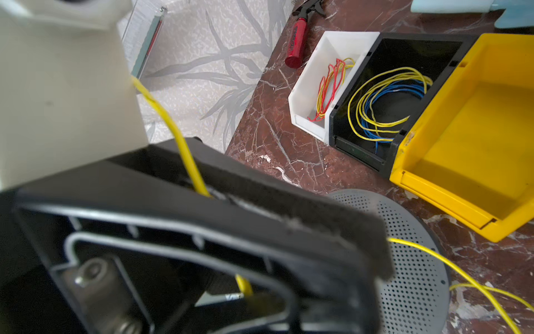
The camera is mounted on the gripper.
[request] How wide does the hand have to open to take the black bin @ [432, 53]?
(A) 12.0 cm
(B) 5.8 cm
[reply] A
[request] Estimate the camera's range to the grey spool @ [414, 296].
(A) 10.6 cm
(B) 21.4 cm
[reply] B
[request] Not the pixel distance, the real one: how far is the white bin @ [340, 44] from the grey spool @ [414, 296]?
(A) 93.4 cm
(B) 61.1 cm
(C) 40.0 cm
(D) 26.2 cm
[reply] C
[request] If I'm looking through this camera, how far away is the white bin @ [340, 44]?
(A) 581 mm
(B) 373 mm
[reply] B
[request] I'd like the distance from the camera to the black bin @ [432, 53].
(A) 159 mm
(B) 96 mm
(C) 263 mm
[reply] C
